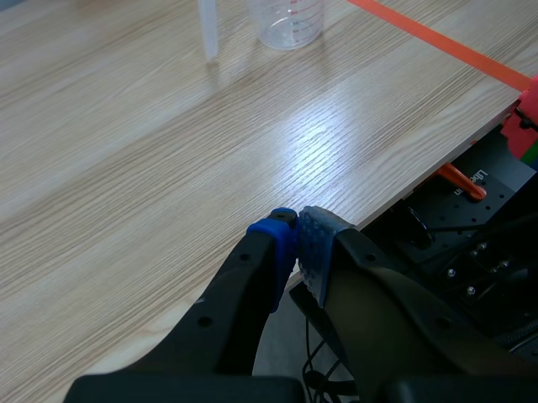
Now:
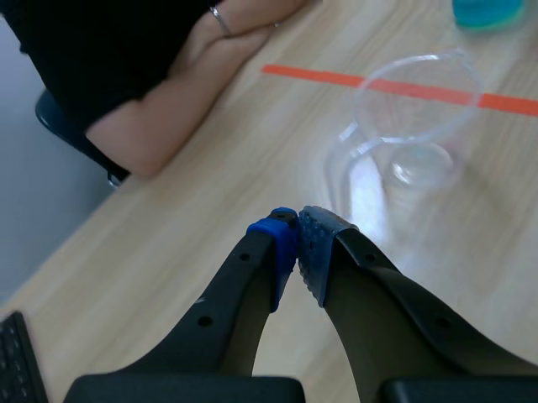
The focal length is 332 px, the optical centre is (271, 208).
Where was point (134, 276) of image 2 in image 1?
[30, 62]
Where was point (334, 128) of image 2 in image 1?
out of view
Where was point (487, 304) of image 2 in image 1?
[281, 126]
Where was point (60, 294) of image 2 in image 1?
out of view
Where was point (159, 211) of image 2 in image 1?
[74, 19]
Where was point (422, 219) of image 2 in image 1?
[273, 68]
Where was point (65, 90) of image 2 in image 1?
out of view
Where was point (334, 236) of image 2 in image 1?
on the gripper
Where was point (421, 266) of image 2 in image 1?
[253, 96]
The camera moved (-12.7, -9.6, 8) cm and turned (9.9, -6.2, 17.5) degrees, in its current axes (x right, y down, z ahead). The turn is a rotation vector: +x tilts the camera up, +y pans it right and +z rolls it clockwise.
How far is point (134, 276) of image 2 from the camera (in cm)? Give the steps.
Match in image 1: (30, 62)
Lens distortion: small
Corrected for the turn = (30, 62) rotated by (-9.9, 6.2, -17.5) degrees = (68, 197)
Shift in y = 197 − 276 = -79 px
Pixels from centre = 197 − 208 = -11 px
Depth = (focal length × move down − pixels from centre × move ahead) / shift = (332 × (-9.6) − (-11) × 8) / (-79) = (-3187.2 − (-88)) / (-79) = -3099.2 / (-79) = 39.2 cm
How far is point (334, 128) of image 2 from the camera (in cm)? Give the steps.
Match in image 1: out of view, so can't triangulate
Depth ≈ 39.3 cm
